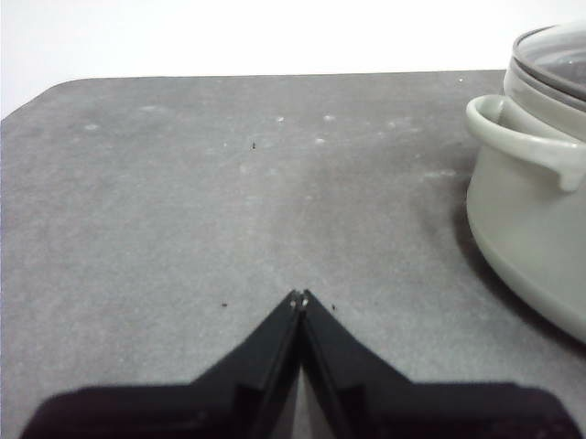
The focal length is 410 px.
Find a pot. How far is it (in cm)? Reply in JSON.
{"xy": [536, 183], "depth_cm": 22.1}
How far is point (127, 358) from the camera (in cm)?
24.3
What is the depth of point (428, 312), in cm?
26.8
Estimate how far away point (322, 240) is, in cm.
33.1
